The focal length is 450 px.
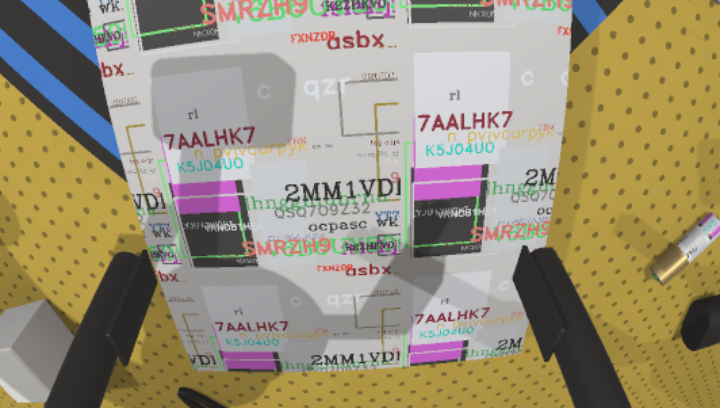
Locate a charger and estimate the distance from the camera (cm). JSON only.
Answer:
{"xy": [707, 321], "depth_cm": 23.0}

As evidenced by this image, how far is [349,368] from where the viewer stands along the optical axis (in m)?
0.213

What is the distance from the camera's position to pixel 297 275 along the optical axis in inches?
7.25

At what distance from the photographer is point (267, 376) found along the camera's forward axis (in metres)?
0.257

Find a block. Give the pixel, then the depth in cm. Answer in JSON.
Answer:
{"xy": [26, 350], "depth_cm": 19.8}

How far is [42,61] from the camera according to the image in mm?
160

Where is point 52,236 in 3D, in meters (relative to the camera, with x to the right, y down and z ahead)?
(-0.166, 0.020, 0.206)

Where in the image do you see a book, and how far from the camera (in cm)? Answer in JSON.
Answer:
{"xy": [334, 94], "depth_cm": 14.8}

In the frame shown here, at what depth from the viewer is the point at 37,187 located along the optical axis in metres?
0.191

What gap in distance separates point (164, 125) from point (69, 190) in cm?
8.8

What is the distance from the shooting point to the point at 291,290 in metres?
0.188

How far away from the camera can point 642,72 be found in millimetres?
174

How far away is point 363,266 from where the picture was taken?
0.600 ft

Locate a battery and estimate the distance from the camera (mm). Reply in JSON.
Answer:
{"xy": [686, 250], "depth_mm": 212}

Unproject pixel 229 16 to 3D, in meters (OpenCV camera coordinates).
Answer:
(-0.042, -0.060, 0.133)
